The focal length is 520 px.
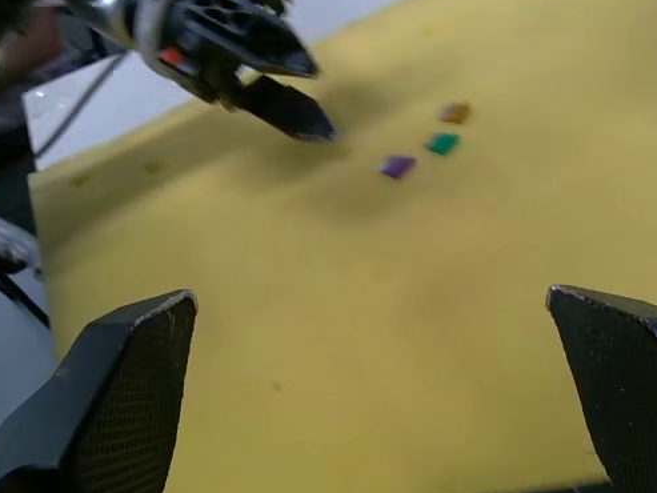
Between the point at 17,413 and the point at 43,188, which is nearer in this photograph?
the point at 17,413

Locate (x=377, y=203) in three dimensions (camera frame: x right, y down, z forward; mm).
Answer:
(29, -25, 309)

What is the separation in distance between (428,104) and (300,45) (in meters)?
0.140

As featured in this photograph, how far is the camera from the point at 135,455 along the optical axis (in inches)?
2.70

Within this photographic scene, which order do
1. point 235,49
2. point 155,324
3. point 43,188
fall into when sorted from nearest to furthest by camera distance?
point 155,324
point 235,49
point 43,188

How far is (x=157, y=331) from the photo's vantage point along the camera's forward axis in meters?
0.083

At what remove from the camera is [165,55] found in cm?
29.0

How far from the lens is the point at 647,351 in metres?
0.072

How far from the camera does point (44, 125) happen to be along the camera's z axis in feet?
1.603

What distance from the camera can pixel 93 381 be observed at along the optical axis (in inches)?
2.49

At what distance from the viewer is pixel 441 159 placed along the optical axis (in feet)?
1.064

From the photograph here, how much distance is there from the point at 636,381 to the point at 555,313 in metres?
0.031

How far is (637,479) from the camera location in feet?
0.248

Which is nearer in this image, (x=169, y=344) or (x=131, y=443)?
(x=131, y=443)

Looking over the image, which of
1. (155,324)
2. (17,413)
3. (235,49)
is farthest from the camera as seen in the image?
(235,49)

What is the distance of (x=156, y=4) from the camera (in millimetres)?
283

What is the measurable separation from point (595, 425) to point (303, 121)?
0.900 feet

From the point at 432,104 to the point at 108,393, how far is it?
34.1 centimetres

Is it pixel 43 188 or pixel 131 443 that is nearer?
pixel 131 443

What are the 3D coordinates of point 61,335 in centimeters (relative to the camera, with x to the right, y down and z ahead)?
(-15.3, 5.1, 29.6)

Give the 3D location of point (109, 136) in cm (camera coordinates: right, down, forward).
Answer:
(-18.6, -9.3, 44.3)

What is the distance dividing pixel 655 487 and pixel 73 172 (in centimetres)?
43.9

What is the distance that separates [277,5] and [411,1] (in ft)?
0.760
